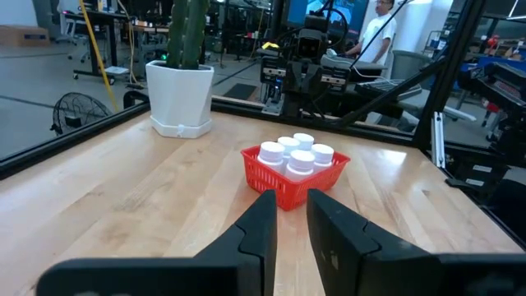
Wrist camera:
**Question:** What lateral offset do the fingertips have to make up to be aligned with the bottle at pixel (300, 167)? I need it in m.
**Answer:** 0.04 m to the right.

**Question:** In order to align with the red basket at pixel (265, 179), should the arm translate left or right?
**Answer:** Left.

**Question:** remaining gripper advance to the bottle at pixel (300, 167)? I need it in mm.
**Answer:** 251 mm.

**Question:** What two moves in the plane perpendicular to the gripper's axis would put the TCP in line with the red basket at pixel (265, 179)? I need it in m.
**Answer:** 0.01 m to the left / 0.11 m down.

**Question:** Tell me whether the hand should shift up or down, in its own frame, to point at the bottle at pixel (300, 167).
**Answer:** Down.

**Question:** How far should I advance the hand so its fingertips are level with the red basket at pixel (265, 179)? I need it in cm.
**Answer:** 25 cm.

